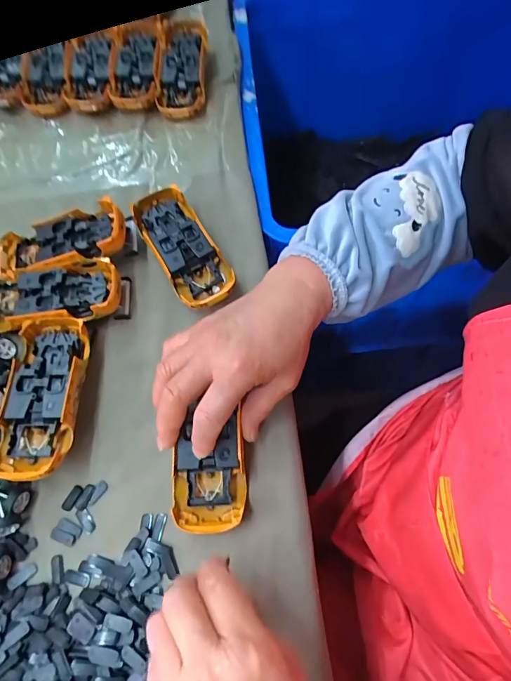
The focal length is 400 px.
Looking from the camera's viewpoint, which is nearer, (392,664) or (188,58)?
(392,664)

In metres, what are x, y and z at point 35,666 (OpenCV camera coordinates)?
(-0.141, 0.210, 0.256)

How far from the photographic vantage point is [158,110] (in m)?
0.46

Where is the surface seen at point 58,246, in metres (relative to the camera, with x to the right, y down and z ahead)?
(-0.182, -0.086, 0.368)

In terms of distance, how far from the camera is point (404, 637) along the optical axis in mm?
381

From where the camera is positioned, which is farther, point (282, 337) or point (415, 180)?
point (415, 180)

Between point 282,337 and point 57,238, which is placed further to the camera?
point 57,238

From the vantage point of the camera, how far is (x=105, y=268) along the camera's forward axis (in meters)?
0.36

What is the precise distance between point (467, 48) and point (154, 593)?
725 mm

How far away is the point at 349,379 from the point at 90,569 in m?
0.82

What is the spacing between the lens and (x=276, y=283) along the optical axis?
0.983 ft

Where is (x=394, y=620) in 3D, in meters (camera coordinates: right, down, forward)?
(0.138, 0.277, 0.394)

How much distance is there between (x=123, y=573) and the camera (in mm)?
282

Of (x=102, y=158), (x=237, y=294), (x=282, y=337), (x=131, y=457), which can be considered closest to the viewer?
(x=282, y=337)

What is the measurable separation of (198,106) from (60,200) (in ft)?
0.63

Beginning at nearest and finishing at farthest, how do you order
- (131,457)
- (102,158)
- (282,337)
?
(282,337), (131,457), (102,158)

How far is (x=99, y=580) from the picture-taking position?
11.07 inches

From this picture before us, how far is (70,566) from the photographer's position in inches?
11.32

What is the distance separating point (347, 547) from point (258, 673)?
0.27m

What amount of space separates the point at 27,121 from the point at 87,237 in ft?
0.74

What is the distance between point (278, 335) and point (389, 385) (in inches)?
31.34

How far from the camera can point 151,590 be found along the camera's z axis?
0.914 feet

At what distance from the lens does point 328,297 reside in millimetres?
295
